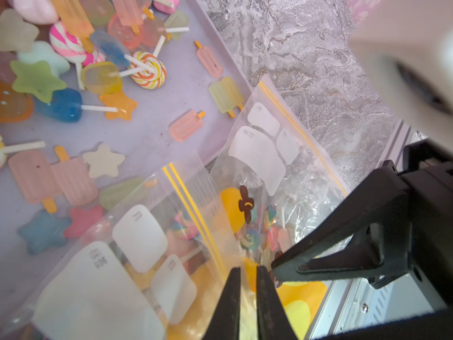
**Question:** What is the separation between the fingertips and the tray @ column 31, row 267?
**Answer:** 11.8 centimeters

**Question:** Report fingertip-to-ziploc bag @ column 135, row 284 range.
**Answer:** 5.2 centimeters

